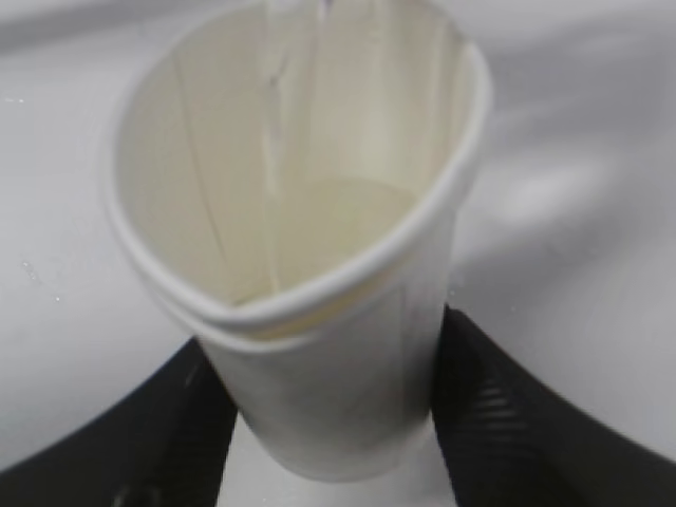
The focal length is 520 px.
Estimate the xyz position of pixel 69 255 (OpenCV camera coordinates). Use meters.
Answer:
(-0.125, 0.010, 0.241)

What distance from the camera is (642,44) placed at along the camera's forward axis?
1.037 ft

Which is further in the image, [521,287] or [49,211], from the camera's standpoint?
[49,211]

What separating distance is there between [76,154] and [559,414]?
290mm

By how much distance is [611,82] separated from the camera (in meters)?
0.293

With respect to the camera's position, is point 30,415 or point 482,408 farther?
point 30,415

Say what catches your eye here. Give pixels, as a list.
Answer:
- cup [349,380]

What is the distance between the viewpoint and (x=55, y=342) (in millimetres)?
209

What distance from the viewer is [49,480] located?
0.200 ft

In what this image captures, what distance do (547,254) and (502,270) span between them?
21mm

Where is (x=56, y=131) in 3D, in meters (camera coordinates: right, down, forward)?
(-0.168, -0.061, 0.309)

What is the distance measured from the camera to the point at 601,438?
2.79 inches

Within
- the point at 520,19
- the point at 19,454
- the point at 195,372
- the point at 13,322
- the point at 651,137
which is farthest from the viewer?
the point at 520,19

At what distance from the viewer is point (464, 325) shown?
0.107 metres

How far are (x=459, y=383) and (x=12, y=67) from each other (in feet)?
1.312

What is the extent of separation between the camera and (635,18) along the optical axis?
1.101ft

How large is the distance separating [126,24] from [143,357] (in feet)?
0.984

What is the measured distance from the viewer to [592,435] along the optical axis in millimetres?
72
